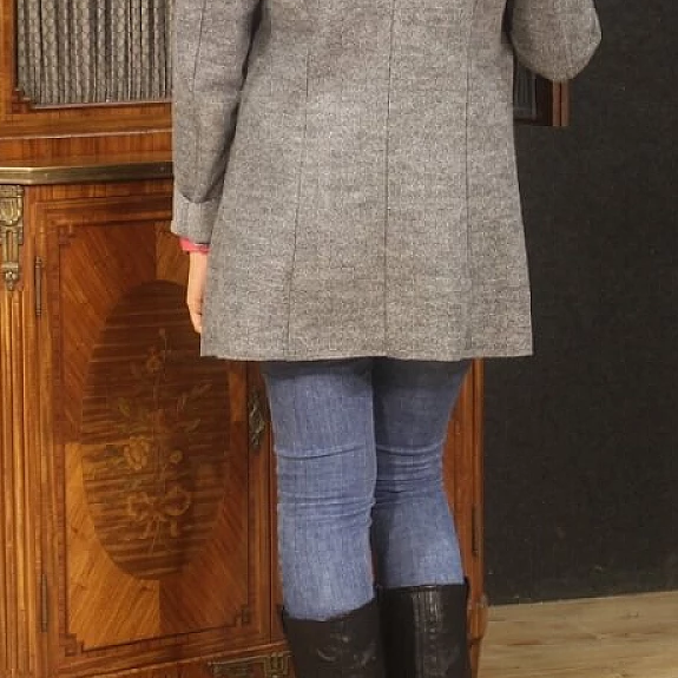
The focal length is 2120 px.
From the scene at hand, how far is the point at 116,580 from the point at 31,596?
0.15 meters

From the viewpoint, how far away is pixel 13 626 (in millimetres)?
3226

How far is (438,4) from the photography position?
281 cm

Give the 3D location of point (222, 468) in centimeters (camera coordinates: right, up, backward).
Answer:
(-19, -21, -341)

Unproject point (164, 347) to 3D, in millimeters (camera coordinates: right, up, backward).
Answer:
(-273, -13, -3317)

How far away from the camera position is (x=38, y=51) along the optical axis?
3.21m

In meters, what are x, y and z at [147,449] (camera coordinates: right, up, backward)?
(-0.30, -0.17, -3.32)

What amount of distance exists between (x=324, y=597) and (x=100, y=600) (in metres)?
0.49

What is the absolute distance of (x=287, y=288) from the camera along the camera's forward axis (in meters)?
2.82

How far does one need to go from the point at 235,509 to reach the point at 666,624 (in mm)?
1321

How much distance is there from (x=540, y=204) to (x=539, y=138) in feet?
0.45

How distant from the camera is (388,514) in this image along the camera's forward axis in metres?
3.08

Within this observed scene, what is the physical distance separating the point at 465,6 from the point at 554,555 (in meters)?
1.99

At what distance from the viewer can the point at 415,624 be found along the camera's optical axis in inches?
120

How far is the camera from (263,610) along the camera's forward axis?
3474 millimetres

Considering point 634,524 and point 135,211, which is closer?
point 135,211

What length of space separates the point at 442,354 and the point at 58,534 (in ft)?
2.42

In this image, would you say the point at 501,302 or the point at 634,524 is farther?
the point at 634,524

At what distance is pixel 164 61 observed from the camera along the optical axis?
10.9 ft

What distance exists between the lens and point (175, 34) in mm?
2854
